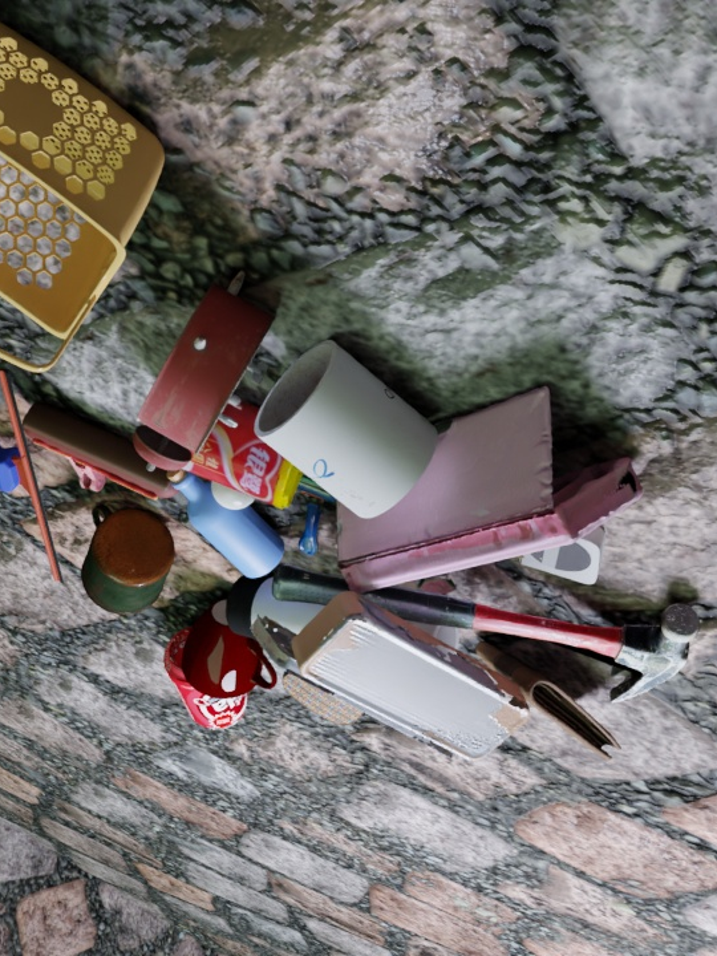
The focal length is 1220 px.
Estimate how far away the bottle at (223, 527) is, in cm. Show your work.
Opposite edges: (181, 480), (275, 567)
Real size: about 11.3 cm
Apparent size = sqrt((275 - 181)^2 + (567 - 480)^2) = 128 px
Distance = focal length * real size / apparent size = 1220 * 11.3 / 128 = 107.7 cm
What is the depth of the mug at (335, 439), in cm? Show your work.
Opposite edges: (280, 376), (415, 483)
Real size: about 12.2 cm
Apparent size = sqrt((415 - 280)^2 + (483 - 376)^2) = 172 px
Distance = focal length * real size / apparent size = 1220 * 12.2 / 172 = 86.5 cm
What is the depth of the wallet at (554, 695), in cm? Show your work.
Opposite edges: (476, 646), (619, 748)
Real size: about 15.6 cm
Apparent size = sqrt((619 - 476)^2 + (748 - 646)^2) = 176 px
Distance = focal length * real size / apparent size = 1220 * 15.6 / 176 = 108.1 cm
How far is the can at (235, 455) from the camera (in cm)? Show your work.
Opposite edges: (205, 438), (302, 476)
Real size: about 8.1 cm
Apparent size = sqrt((302 - 205)^2 + (476 - 438)^2) = 104 px
Distance = focal length * real size / apparent size = 1220 * 8.1 / 104 = 95.0 cm
